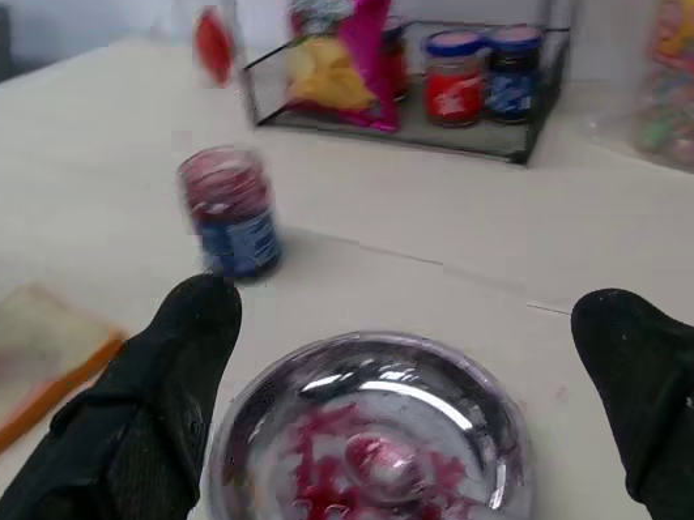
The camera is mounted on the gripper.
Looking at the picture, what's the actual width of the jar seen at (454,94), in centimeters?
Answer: Approximately 5.4 centimeters.
